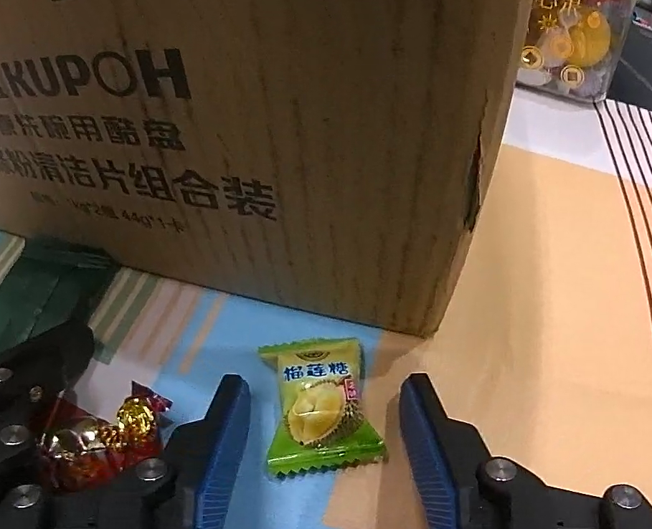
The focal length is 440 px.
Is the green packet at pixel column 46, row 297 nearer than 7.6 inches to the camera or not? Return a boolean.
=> true
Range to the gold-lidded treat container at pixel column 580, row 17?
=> roughly 7.8 inches
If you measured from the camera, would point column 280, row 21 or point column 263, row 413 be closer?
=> point column 280, row 21
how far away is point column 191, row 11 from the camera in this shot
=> roughly 2.7 inches
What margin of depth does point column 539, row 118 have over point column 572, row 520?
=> roughly 6.5 inches
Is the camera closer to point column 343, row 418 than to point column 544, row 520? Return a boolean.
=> false
